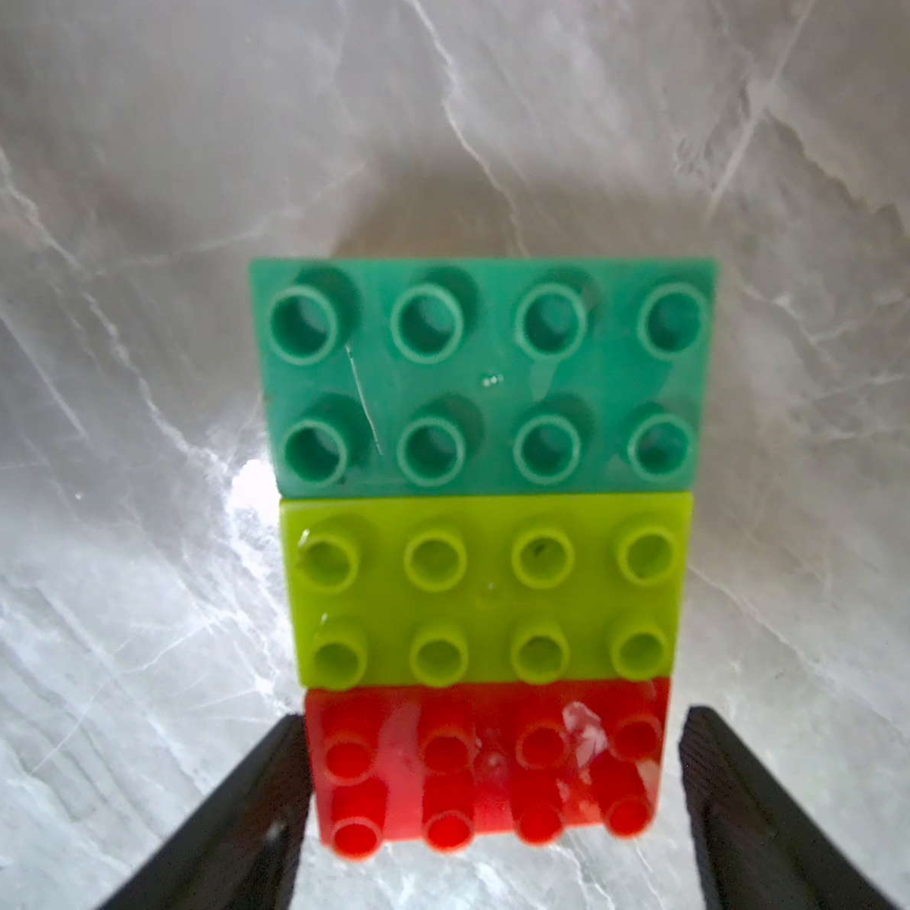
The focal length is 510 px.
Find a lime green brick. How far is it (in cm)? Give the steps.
Position in the image: (439, 589)
Opposite edges: (290, 595), (681, 584)
Size in pixels = √((681 - 290)² + (595 - 584)²) = 391 px
Real size ≈ 6.1 cm
Distance from the camera = focal length · real size / size in pixels = 510 · 6.1 / 391 = 8.0 cm
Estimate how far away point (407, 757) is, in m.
0.087
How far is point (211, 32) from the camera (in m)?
0.092
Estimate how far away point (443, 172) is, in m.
0.100
